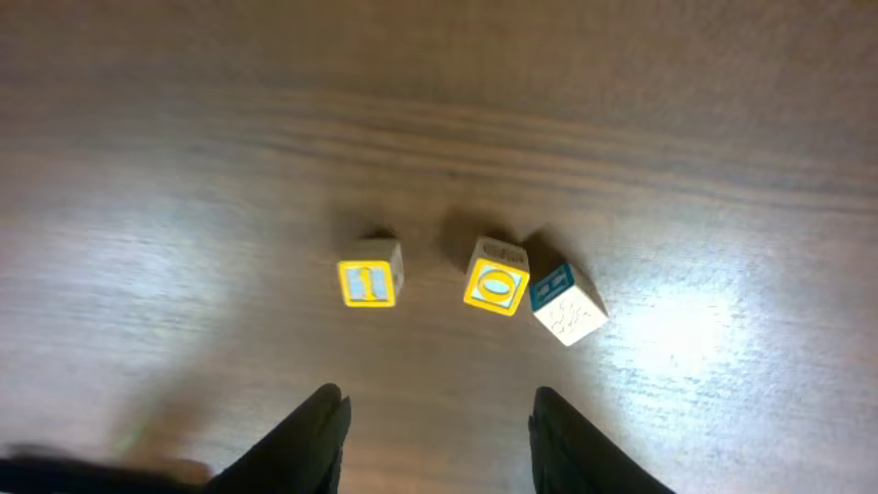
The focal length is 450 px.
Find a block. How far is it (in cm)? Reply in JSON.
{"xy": [498, 273], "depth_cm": 24.0}
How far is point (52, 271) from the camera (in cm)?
32.5
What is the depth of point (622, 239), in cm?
26.3
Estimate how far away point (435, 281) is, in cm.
28.9
